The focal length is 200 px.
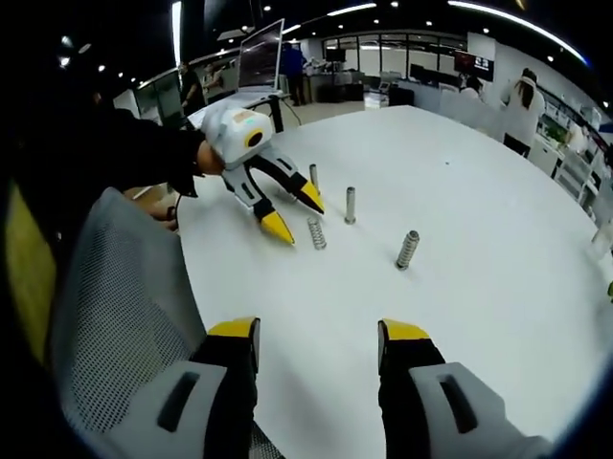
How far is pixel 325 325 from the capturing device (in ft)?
0.65

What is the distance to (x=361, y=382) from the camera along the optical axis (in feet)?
0.49

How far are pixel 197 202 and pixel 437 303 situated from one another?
1.526 feet

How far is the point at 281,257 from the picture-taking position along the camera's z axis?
0.27 metres

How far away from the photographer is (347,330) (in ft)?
0.63

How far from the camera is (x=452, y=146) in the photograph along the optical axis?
0.49 m

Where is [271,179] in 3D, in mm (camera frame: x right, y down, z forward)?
(-89, -114, 406)

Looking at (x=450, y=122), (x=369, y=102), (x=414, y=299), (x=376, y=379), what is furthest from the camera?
(x=369, y=102)

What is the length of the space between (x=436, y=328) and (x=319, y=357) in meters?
0.13

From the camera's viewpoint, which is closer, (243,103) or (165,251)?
(165,251)

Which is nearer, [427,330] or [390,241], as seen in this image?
[427,330]

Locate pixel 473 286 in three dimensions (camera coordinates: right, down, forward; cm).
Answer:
(20.7, 6.9, 19.8)

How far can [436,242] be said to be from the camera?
0.835ft

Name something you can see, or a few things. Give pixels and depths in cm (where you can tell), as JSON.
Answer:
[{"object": "sprung pin", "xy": [408, 250], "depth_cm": 21.0}, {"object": "mesh chair", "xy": [115, 288]}]

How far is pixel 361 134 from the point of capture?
551 millimetres

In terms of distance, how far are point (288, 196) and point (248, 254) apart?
135 mm

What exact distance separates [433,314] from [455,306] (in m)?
0.03

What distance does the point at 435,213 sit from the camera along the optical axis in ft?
0.96
